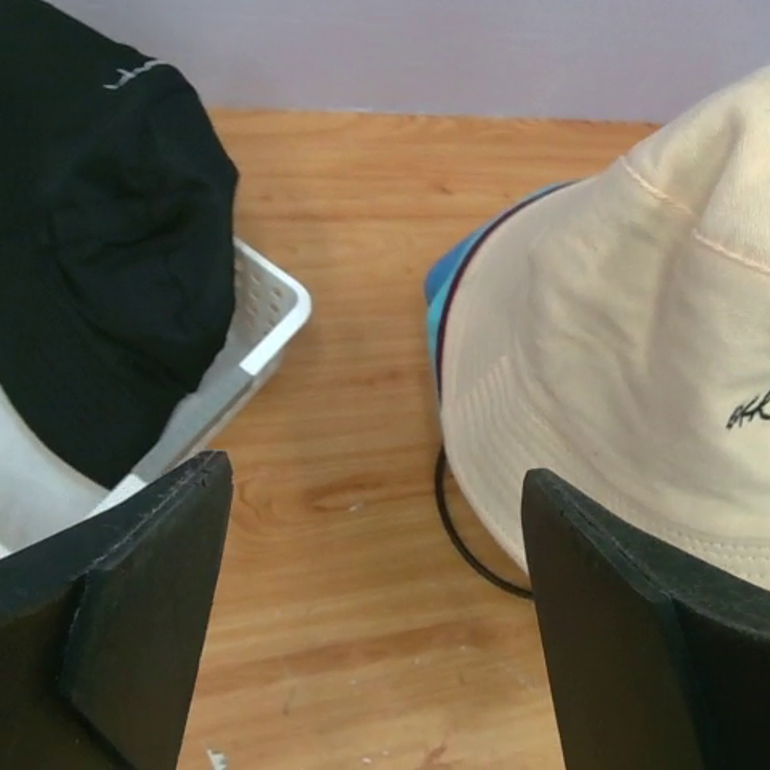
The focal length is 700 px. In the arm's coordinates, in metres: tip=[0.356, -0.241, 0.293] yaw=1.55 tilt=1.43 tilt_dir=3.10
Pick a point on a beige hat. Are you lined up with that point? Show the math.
Beige hat: pixel (732, 348)
Where the gripper would land if it went straight down: (272, 683)
Offset right in the picture ≈ 0.094 m
Offset up in the picture ≈ 0.045 m
Picture right, in the arm's axes = (cos(yaw), sin(yaw)) = (cos(1.55), sin(1.55)) = (0.021, 1.000)
Picture up, in the arm's axes = (-sin(yaw), cos(yaw)) = (-1.000, 0.021)
Move = offset right × picture right + offset up × picture up = 0.094 × (0.021, 1.000) + 0.045 × (-1.000, 0.021) = (-0.043, 0.095) m
Target = tip + move = (0.356, -0.241) + (-0.043, 0.095) = (0.313, -0.146) m
Distance to move = √((-0.043)² + 0.095²) = 0.104 m
Lined up (within 0.02 m)? 0.104 ≥ 0.02, so no
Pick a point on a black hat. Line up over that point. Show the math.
Black hat: pixel (98, 167)
Where the gripper would land if it went straight down: (272, 683)
Offset right in the picture ≈ -0.127 m
Offset up in the picture ≈ 0.229 m
Picture right, in the arm's axes = (cos(yaw), sin(yaw)) = (cos(1.55), sin(1.55)) = (0.021, 1.000)
Picture up, in the arm's axes = (-sin(yaw), cos(yaw)) = (-1.000, 0.021)
Move = offset right × picture right + offset up × picture up = -0.127 × (0.021, 1.000) + 0.229 × (-1.000, 0.021) = (-0.232, -0.122) m
Target = tip + move = (0.356, -0.241) + (-0.232, -0.122) = (0.124, -0.363) m
Distance to move = √((-0.232)² + (-0.122)²) = 0.262 m
Lined up before moving (within 0.02 m)? 0.262 ≥ 0.02, so no
